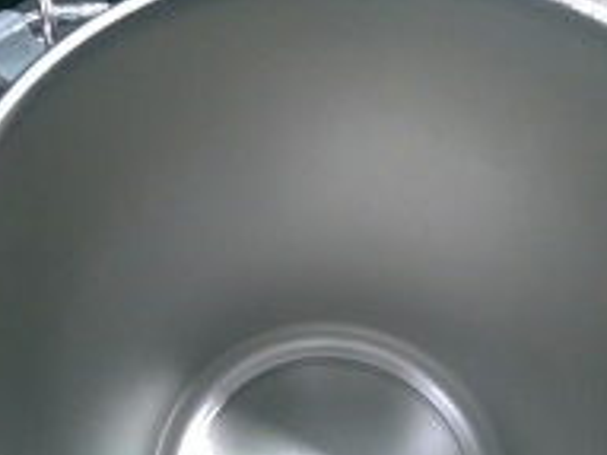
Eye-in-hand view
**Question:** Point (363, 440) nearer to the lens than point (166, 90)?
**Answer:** No

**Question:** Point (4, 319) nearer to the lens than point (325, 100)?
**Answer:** Yes

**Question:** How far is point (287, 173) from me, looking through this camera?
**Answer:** 10.3 cm

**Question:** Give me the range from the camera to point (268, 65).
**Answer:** 9.5 cm

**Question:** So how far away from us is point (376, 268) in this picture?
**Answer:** 11.3 cm

